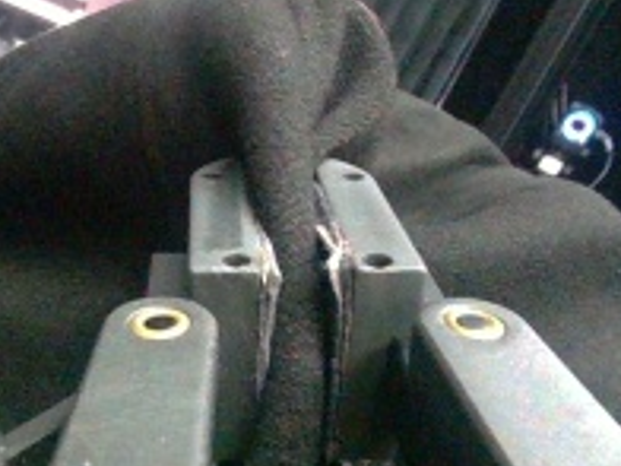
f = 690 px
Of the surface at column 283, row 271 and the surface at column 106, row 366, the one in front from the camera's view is the surface at column 106, row 366.
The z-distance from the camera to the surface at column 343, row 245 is 0.09 m.
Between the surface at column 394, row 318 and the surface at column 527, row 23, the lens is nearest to the surface at column 394, row 318.
